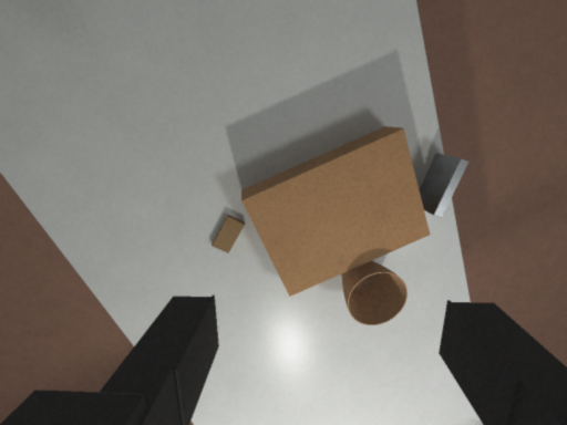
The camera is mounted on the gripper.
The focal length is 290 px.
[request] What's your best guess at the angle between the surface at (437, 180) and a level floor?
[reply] approximately 90°
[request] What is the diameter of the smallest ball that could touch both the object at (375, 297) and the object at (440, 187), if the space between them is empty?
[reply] approximately 96 mm
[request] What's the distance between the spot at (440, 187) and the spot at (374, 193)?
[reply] approximately 99 mm
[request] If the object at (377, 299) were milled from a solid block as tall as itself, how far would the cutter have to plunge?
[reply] approximately 61 mm
